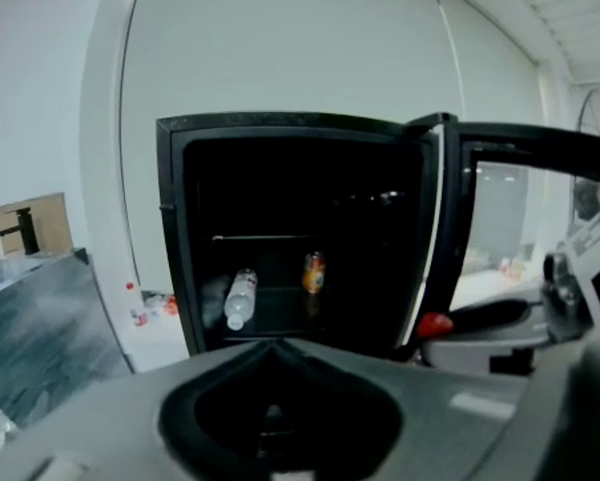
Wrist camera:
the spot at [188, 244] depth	22.8 centimeters.
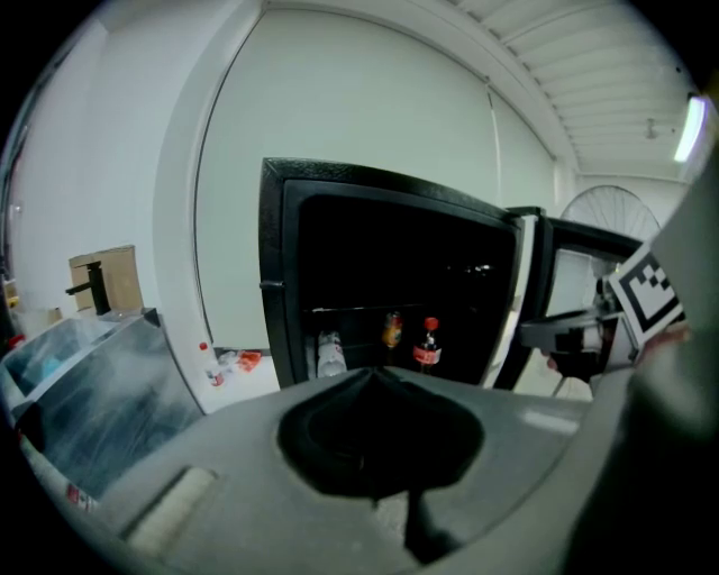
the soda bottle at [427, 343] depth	33.1 centimeters.
